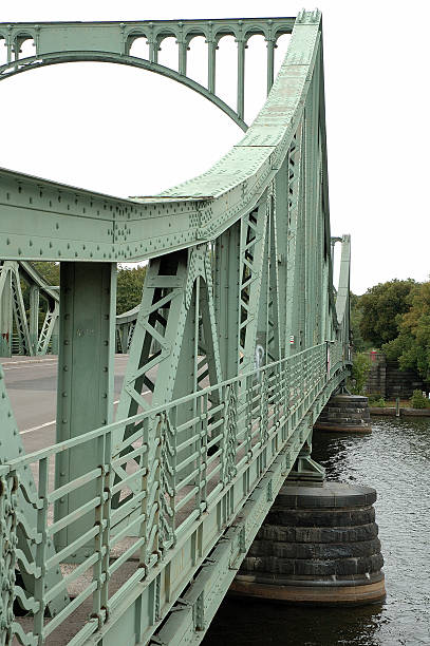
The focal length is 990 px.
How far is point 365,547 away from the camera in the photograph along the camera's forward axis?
1831cm

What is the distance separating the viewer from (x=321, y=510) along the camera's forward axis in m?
18.2

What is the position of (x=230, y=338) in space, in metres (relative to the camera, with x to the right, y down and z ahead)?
(0.16, 0.15, 9.80)

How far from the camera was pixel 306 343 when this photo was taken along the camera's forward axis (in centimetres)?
2111

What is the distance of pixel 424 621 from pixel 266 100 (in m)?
9.39

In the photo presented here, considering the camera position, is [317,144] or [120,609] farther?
[317,144]

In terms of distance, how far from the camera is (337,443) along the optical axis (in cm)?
4528

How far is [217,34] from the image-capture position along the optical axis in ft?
53.7

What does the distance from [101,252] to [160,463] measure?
1.12 meters

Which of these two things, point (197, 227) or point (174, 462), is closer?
point (174, 462)

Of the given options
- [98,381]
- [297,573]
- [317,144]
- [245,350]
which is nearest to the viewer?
[98,381]

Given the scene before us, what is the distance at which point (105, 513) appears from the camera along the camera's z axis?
401cm

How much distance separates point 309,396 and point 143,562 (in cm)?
1292

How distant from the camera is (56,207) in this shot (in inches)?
164

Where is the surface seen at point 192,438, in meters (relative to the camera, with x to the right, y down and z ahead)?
(-0.13, 0.67, 5.74)

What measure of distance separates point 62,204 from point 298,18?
55.7ft

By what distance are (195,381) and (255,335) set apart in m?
3.12

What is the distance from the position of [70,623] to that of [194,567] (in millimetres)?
2096

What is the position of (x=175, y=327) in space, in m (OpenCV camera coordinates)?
(-0.24, 0.03, 6.03)

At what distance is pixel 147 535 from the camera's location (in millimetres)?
4781

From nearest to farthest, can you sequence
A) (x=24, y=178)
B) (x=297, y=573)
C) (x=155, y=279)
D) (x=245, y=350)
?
(x=24, y=178) < (x=155, y=279) < (x=245, y=350) < (x=297, y=573)

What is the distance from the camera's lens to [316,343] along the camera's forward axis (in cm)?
2614

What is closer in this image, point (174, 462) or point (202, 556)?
point (174, 462)
